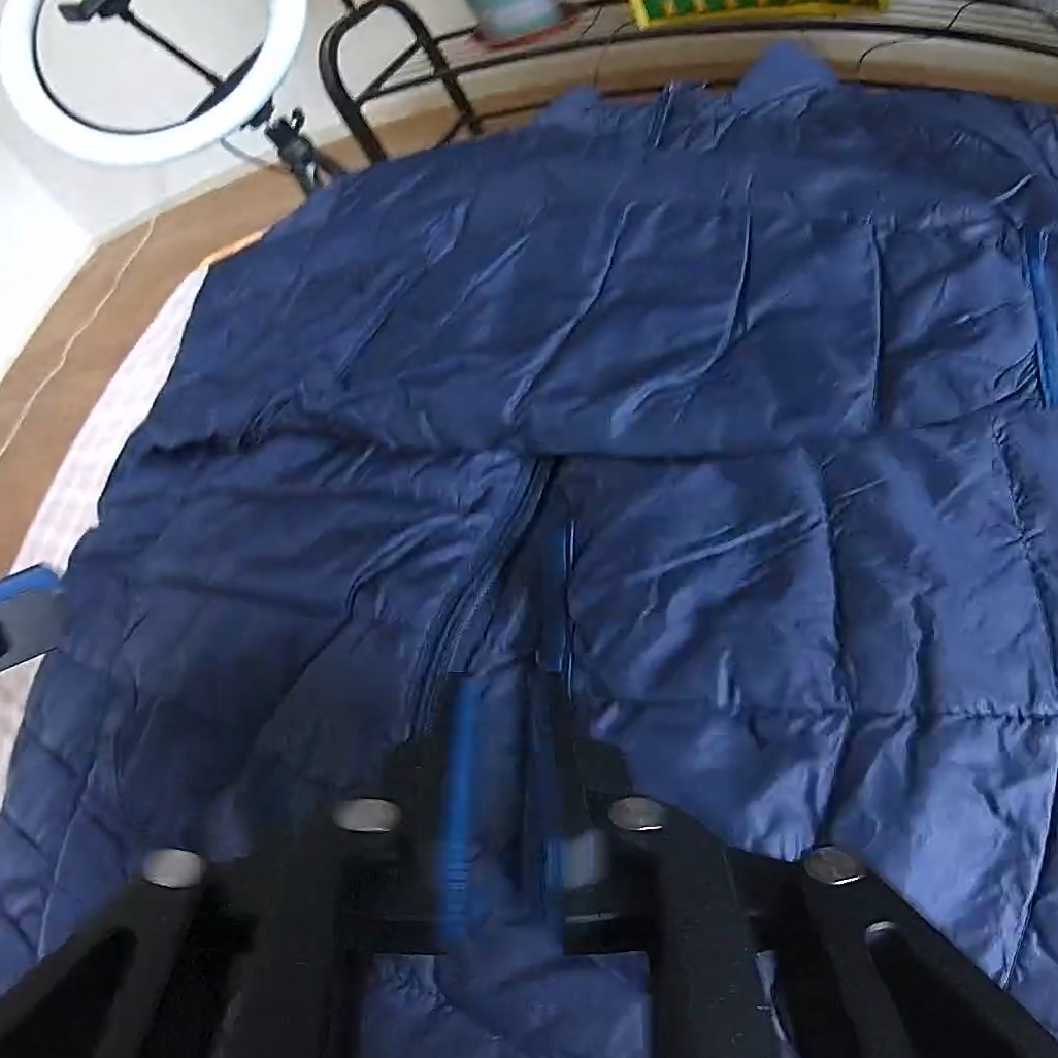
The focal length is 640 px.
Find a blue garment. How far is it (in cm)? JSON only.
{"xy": [928, 428], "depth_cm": 15.8}
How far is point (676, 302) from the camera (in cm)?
21.3
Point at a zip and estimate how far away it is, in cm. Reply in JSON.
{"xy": [464, 605], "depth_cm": 19.0}
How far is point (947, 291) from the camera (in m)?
0.17
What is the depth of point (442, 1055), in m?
0.13
